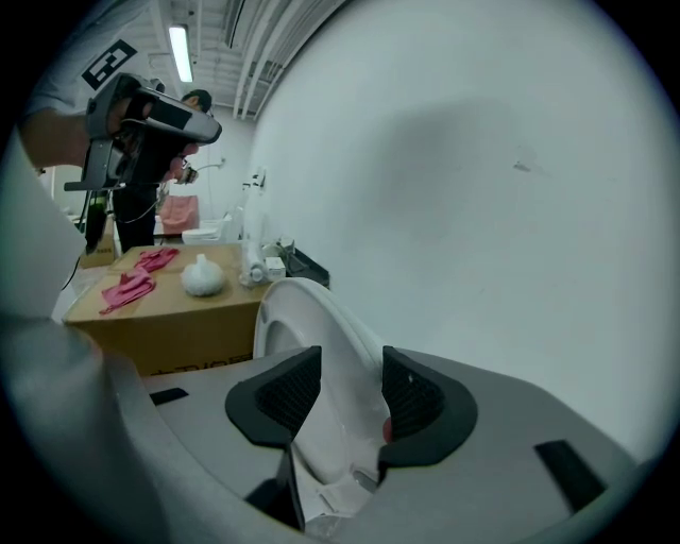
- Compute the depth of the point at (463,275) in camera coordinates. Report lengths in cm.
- Close to 21.3 centimetres.
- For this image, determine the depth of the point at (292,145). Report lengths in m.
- The depth is 0.757 metres.
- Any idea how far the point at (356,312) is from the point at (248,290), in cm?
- approx 31.2 centimetres
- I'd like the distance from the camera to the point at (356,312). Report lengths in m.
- The camera is 0.411 metres from the point at (356,312).
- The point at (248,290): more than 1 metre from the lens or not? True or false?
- False
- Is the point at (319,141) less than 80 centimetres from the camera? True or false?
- True
